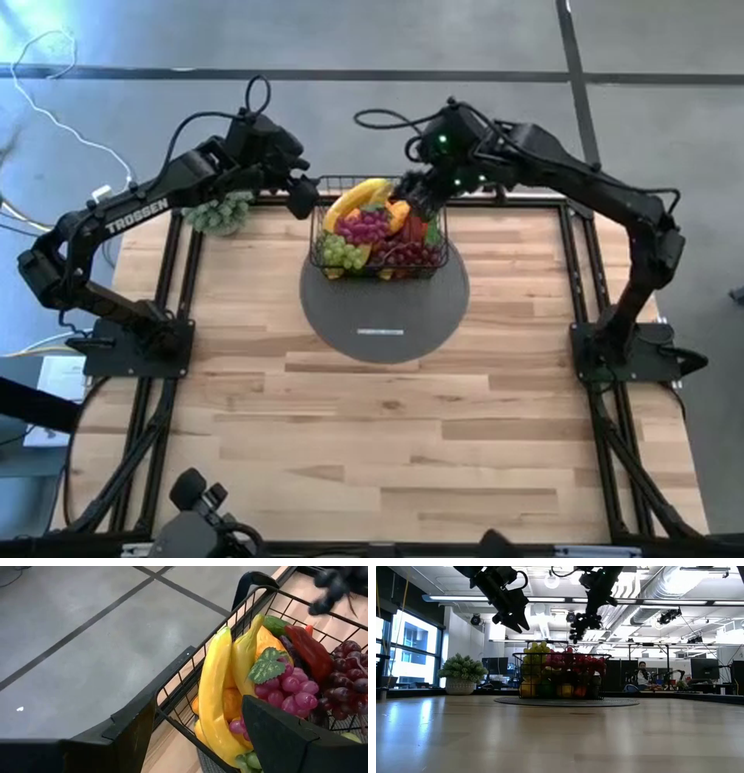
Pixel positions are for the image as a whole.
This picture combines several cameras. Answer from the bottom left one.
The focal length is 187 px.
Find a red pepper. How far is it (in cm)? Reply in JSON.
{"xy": [311, 652], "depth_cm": 25.8}
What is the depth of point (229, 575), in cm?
184.1
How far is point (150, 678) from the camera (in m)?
1.32
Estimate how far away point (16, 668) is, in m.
1.40
